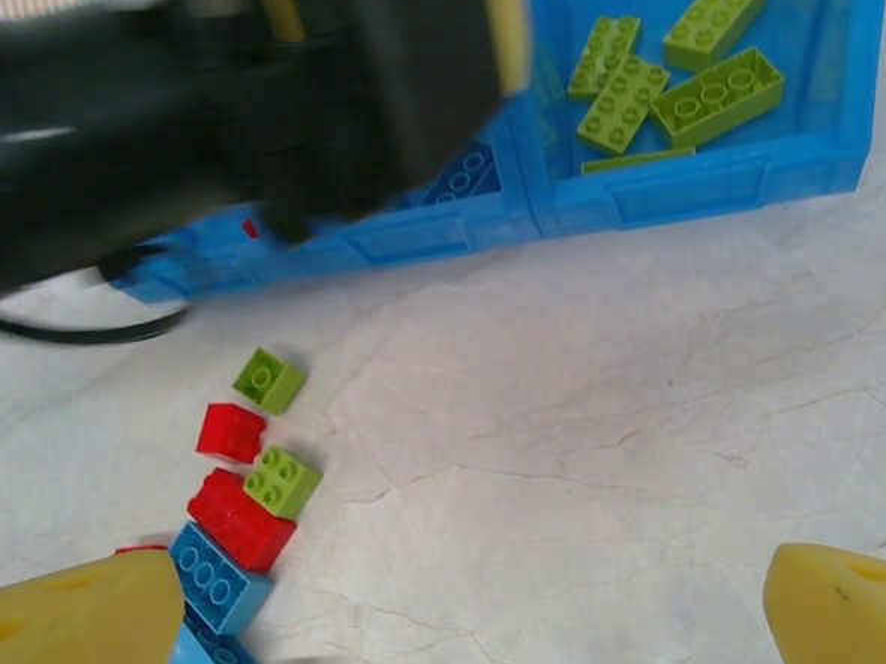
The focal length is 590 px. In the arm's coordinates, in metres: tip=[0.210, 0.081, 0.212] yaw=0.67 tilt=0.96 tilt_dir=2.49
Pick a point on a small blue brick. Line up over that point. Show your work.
Small blue brick: pixel (225, 594)
Going straight down, the gripper lands at: (621, 621)
Gap right in the image ≈ -0.213 m
Gap up in the image ≈ 0.017 m
Image right, in the arm's axes = (cos(yaw), sin(yaw)) = (cos(0.67), sin(0.67)) = (0.784, 0.621)
Image up, in the arm's axes = (-sin(yaw), cos(yaw)) = (-0.621, 0.784)
Move = gap right × image right + gap up × image up = -0.213 × (0.784, 0.621) + 0.017 × (-0.621, 0.784) = (-0.178, -0.119) m
Goal = tip + move = (0.210, 0.081) + (-0.178, -0.119) = (0.032, -0.038) m
Distance to move = √((-0.178)² + (-0.119)²) = 0.214 m
Already lined up (within 0.02 m)? 0.214 ≥ 0.02, so no
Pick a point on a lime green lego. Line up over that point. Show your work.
Lime green lego: pixel (739, 90)
Going straight down, the gripper lands at: (621, 621)
Gap right in the image ≈ 0.102 m
Gap up in the image ≈ 0.266 m
Image right, in the arm's axes = (cos(yaw), sin(yaw)) = (cos(0.67), sin(0.67)) = (0.784, 0.621)
Image up, in the arm's axes = (-sin(yaw), cos(yaw)) = (-0.621, 0.784)
Move = gap right × image right + gap up × image up = 0.102 × (0.784, 0.621) + 0.266 × (-0.621, 0.784) = (-0.085, 0.272) m
Goal = tip + move = (0.210, 0.081) + (-0.085, 0.272) = (0.125, 0.353) m
Distance to move = √((-0.085)² + 0.272²) = 0.285 m
Already lined up (within 0.02 m)? 0.285 ≥ 0.02, so no
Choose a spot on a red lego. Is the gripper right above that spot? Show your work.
Red lego: pixel (243, 526)
Going straight down, the gripper lands at: (621, 621)
Gap right in the image ≈ -0.202 m
Gap up in the image ≈ 0.052 m
Image right, in the arm's axes = (cos(yaw), sin(yaw)) = (cos(0.67), sin(0.67)) = (0.784, 0.621)
Image up, in the arm's axes = (-sin(yaw), cos(yaw)) = (-0.621, 0.784)
Move = gap right × image right + gap up × image up = -0.202 × (0.784, 0.621) + 0.052 × (-0.621, 0.784) = (-0.191, -0.085) m
Goal = tip + move = (0.210, 0.081) + (-0.191, -0.085) = (0.019, -0.004) m
Distance to move = √((-0.191)² + (-0.085)²) = 0.209 m
Lined up (within 0.02 m)? 0.209 ≥ 0.02, so no
